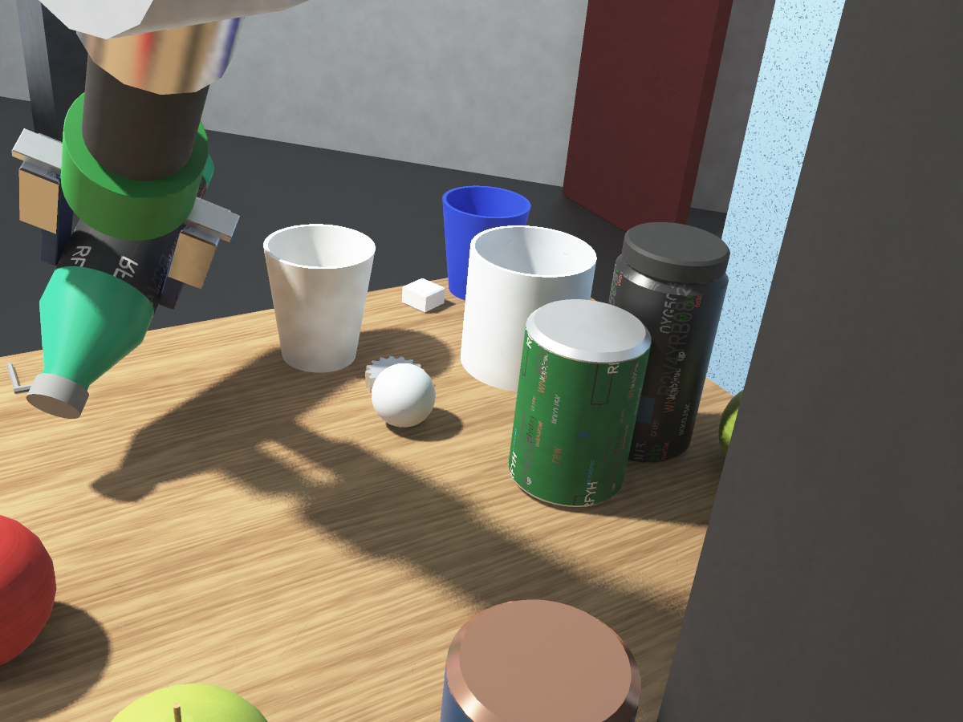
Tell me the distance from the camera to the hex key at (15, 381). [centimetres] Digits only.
65.6
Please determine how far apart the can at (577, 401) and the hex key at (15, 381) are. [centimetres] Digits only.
38.3
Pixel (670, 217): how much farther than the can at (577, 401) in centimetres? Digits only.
218.7
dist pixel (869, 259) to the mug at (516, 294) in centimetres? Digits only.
49.1
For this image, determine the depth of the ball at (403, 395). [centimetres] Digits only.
63.0
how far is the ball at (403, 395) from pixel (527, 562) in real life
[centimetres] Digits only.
14.4
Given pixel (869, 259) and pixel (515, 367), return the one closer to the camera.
pixel (869, 259)
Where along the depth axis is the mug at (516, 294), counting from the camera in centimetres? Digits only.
67.1
